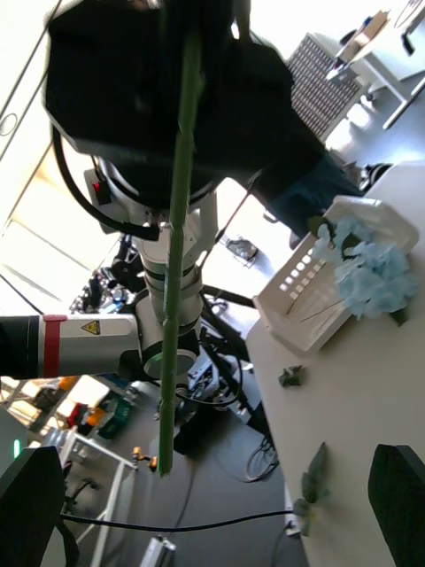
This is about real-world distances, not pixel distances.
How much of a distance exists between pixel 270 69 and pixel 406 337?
0.573 meters

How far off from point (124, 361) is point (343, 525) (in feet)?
1.292

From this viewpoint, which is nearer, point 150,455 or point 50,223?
point 150,455

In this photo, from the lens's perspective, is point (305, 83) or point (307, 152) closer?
point (307, 152)

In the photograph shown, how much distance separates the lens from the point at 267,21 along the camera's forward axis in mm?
3490

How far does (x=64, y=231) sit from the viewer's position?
4628 millimetres

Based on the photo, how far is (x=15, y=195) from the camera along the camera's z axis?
4.341 m

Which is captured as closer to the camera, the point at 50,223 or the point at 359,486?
the point at 359,486

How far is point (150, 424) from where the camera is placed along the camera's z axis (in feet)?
11.847

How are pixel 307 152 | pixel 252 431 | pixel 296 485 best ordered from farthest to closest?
1. pixel 252 431
2. pixel 307 152
3. pixel 296 485

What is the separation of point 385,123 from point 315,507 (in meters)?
3.509

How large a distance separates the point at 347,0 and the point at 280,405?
12.811 feet

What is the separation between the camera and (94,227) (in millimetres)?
4675

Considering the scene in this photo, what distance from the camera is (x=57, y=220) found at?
4.575 metres

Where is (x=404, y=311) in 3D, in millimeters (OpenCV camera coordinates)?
(366, 50, 645)

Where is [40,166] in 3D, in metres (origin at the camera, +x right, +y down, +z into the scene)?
(-2.130, -1.508, 4.385)

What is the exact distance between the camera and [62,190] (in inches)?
176.94

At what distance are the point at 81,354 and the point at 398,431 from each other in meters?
0.475

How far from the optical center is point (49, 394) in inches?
165.67

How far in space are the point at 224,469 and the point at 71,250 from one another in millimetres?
3611

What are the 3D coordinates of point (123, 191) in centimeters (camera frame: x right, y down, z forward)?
(-5.6, -6.1, 22.8)

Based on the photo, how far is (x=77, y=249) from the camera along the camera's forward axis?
471.3 centimetres

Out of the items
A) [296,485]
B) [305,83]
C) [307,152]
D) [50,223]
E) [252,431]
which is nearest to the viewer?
[296,485]
